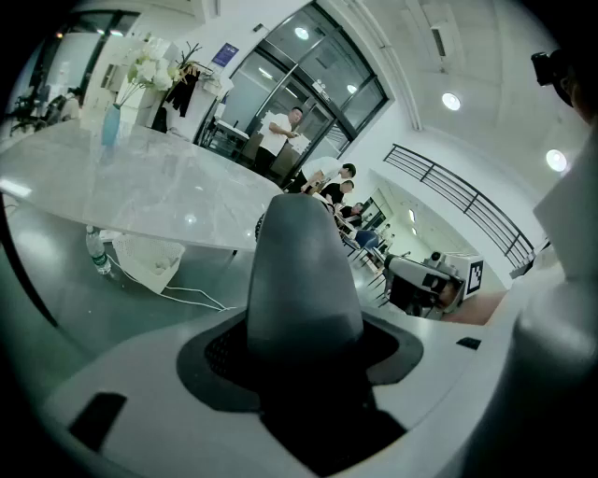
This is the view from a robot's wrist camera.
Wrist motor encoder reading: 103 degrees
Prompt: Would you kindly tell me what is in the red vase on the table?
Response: The vase is blue; it holds white flowers.

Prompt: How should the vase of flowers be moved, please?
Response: Grip the vase gently around its body and keep it upright so that it doesn't tip over.

Prompt: Along the viewing direction, how far away is pixel (233, 261)? Round it. Say it as you would aloud.
Response: One hundred fifteen centimetres.

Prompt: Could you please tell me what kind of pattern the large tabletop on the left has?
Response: A marble-like veined pattern

Prompt: Find the depth of the point at pixel (304, 271). Round it. Say it as you would aloud.
Response: Eight centimetres.

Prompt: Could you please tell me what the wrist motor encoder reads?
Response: The wrist motor encoder reads 103 degrees.

Prompt: Work out how far the point at pixel (304, 271) is from pixel (233, 261). Round it. Say it as you would aloud.
Response: One hundred twenty-three centimetres.

